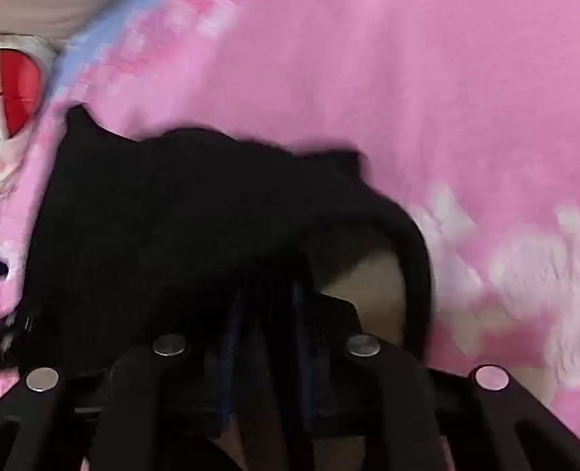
In this picture, how far from the camera is pixel (385, 187) in inches? Number only.
6.7
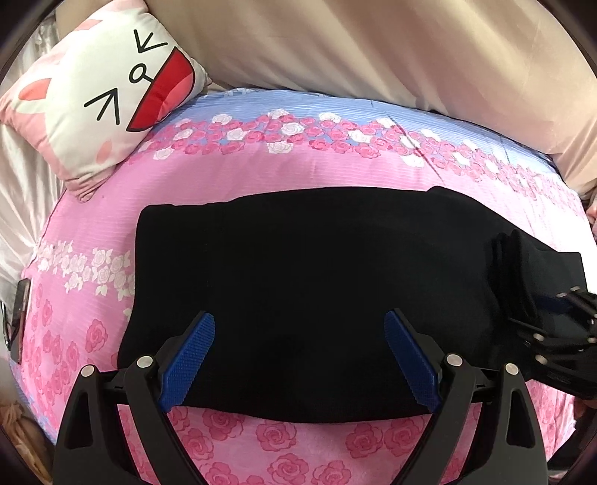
In this picture, how far from the camera is pixel (393, 127) in inches? Number only.
13.2
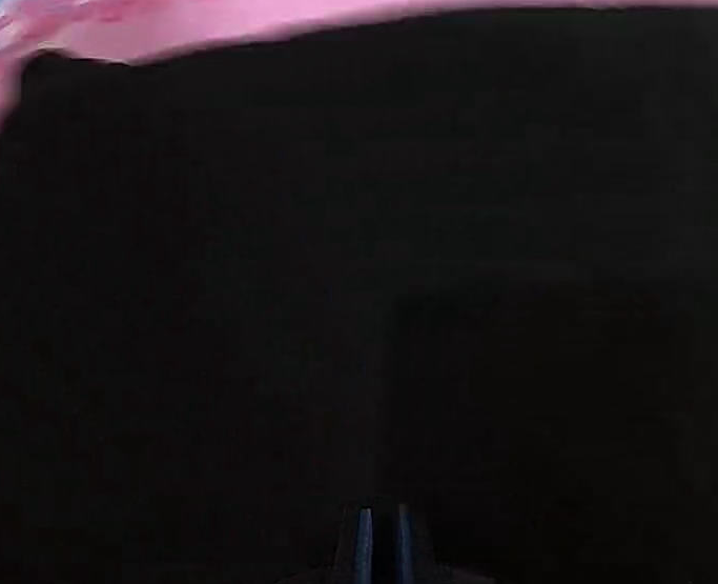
In this picture, how far from the camera is pixel (448, 108) in inches? Number only.
6.7
